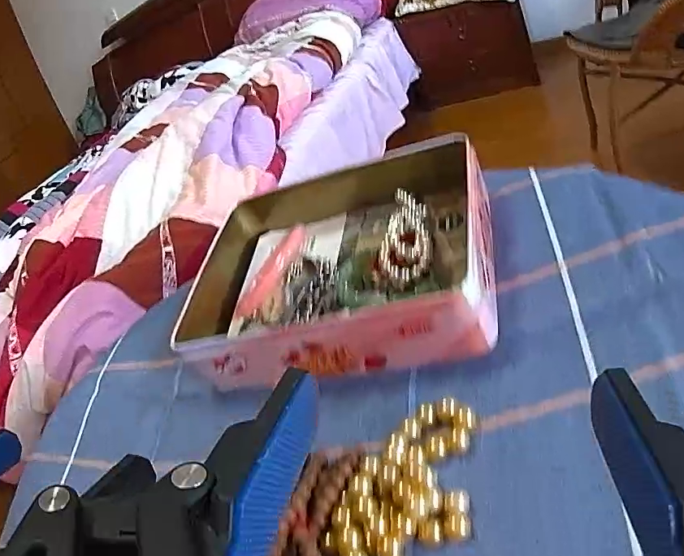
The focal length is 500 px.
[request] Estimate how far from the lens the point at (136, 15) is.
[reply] Depth: 242.9 centimeters.
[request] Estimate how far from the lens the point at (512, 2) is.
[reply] Depth: 167.2 centimeters.
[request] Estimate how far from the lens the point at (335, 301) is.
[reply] Depth: 30.6 centimeters.
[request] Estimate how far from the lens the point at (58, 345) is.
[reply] Depth: 64.0 centimeters.
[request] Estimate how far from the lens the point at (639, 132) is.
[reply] Depth: 132.8 centimeters.
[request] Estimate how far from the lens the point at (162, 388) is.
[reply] Depth: 35.3 centimeters.
